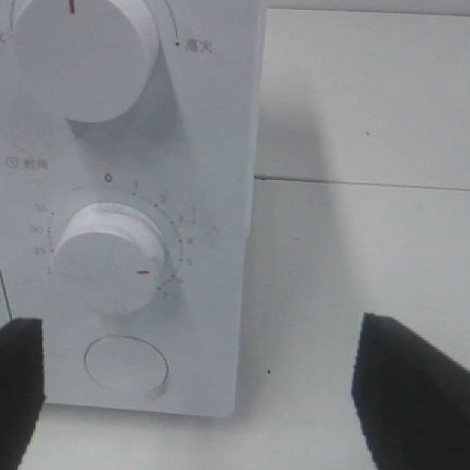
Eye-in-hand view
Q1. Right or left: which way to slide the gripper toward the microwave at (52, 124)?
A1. left

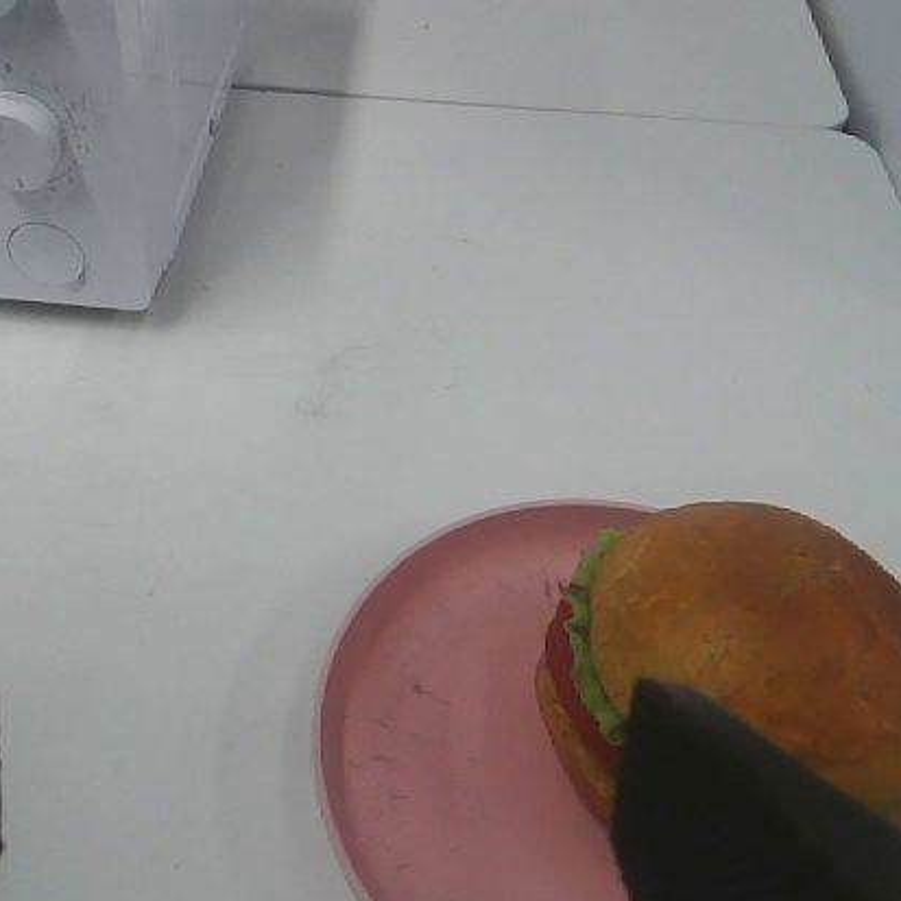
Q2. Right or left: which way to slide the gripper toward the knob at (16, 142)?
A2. left

